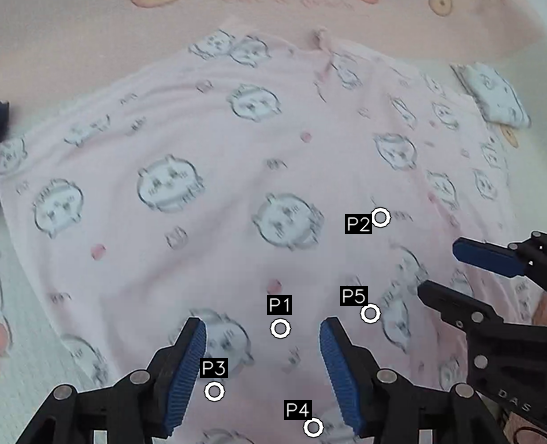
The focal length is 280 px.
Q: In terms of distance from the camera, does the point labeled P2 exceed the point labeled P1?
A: Yes.
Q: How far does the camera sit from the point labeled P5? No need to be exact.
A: 7 inches.
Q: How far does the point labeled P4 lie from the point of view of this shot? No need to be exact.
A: 6 inches.
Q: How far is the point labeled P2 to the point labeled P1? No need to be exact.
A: 5 inches.
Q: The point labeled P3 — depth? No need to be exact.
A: 6 inches.
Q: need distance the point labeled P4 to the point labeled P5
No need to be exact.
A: 4 inches.
